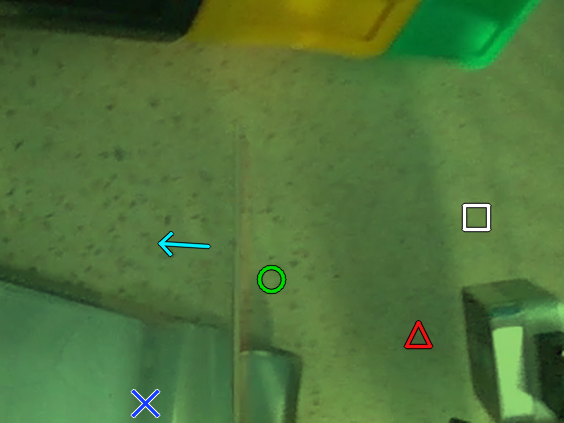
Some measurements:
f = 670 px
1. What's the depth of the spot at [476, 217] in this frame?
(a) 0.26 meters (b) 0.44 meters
(b) 0.44 meters
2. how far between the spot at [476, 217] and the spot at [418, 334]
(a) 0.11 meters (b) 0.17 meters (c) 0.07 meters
(a) 0.11 meters
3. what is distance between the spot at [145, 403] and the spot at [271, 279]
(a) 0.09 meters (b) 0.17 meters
(a) 0.09 meters
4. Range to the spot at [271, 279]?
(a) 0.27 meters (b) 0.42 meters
(a) 0.27 meters
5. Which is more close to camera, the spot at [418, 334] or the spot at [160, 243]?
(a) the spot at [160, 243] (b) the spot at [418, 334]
(a) the spot at [160, 243]
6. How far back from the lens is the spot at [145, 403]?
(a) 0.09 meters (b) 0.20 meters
(b) 0.20 meters
